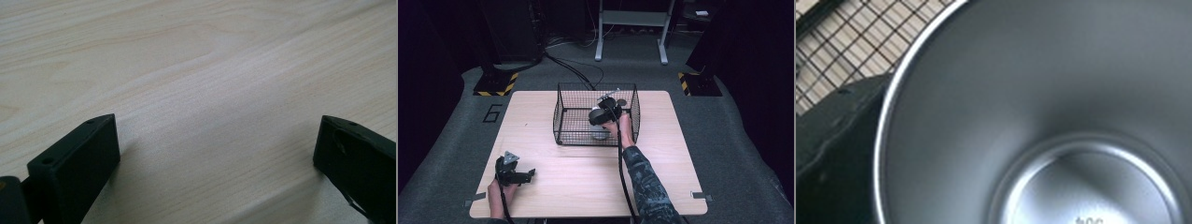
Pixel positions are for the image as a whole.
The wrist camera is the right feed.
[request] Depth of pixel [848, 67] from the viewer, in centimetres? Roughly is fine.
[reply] Around 23 cm.
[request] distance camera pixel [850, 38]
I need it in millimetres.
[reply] Estimated at 237 mm.
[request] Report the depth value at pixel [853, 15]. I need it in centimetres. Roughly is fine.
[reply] The camera is 24 cm from pixel [853, 15].
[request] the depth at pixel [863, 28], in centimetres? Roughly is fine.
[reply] 24 cm.
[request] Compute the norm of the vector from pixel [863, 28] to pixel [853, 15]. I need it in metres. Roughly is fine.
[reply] About 0.01 m.
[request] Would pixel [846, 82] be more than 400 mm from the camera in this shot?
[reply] Nope
